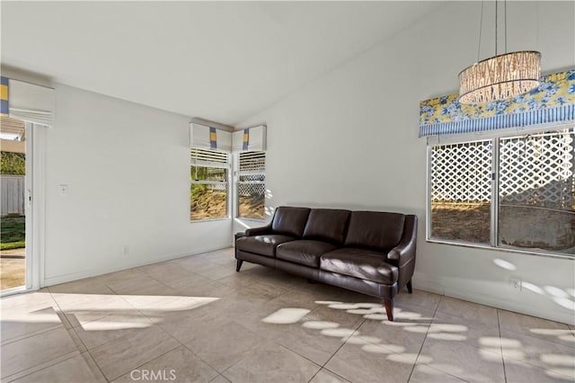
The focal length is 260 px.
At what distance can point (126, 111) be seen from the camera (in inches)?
148

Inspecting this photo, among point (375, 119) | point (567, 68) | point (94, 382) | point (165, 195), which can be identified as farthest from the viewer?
point (165, 195)

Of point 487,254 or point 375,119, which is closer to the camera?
point 487,254

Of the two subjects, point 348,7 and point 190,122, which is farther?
point 190,122

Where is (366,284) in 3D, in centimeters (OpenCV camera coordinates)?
(77, 91, 252)

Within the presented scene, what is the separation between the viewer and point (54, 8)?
7.20 feet

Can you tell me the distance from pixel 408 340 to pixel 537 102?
2477mm

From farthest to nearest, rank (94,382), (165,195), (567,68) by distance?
(165,195), (567,68), (94,382)

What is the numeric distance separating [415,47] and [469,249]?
2476mm

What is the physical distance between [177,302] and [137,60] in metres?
2.74

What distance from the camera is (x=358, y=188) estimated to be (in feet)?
12.0

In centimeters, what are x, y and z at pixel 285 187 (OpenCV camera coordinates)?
(-4, -7, 452)

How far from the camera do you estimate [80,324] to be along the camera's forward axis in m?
2.26

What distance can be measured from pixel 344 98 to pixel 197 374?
3605mm

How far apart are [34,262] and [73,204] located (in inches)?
29.7

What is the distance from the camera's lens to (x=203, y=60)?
3.20 m

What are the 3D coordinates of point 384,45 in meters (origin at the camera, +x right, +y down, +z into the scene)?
(1.29, -1.93, 3.41)

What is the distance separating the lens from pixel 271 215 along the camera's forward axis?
472 centimetres

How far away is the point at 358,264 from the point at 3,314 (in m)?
3.37

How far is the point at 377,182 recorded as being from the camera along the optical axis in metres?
3.48

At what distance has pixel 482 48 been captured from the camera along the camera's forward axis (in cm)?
277

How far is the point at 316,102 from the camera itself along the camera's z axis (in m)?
4.09
